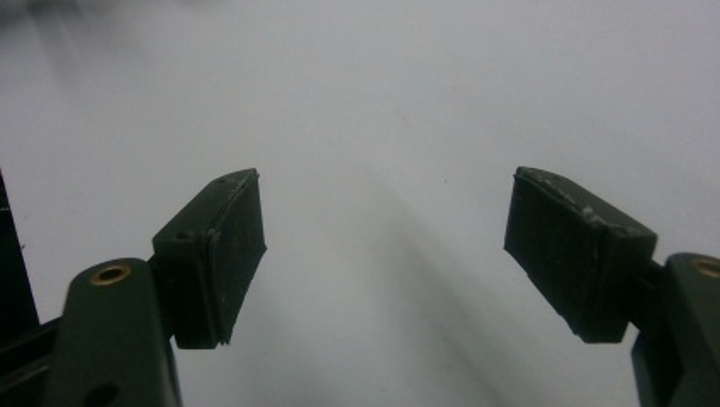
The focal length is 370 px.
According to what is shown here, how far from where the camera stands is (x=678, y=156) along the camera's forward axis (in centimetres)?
16.1

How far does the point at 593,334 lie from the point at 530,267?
0.072ft

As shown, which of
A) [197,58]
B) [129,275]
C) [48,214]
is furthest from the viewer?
[197,58]

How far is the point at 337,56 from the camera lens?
0.231 metres

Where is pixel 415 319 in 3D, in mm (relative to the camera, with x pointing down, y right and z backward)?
(46, 22, -146)

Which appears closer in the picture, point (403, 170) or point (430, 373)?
point (430, 373)

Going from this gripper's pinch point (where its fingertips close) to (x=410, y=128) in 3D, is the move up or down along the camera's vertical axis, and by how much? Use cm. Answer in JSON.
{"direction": "up", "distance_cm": 4.6}

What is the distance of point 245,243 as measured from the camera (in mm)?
90

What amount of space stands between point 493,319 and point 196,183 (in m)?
0.160

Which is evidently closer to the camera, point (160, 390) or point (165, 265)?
point (160, 390)

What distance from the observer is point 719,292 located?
6.1cm

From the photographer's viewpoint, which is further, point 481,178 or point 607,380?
point 481,178

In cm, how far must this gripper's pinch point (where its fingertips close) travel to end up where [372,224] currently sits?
5.8

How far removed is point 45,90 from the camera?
0.267 metres

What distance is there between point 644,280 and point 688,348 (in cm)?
1.8

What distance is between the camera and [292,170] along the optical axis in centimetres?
19.3

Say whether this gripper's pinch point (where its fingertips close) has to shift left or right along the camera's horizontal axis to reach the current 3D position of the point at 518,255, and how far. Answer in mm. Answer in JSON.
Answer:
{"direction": "right", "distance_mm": 34}

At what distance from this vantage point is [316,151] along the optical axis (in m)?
0.197

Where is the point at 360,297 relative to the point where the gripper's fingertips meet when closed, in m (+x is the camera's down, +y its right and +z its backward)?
(0.033, -0.008, -0.042)

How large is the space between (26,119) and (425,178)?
277mm

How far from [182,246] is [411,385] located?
10.3 cm

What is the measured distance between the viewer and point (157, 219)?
0.626 feet

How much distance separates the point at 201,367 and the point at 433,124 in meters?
0.156

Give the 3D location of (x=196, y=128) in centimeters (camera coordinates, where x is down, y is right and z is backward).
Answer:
(-4.5, -9.8, -22.1)

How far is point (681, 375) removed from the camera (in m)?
0.058

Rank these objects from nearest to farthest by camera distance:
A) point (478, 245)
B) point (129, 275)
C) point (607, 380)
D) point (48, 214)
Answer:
point (129, 275) → point (607, 380) → point (478, 245) → point (48, 214)

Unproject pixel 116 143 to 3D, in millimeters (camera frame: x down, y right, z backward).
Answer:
(-37, -150, -226)
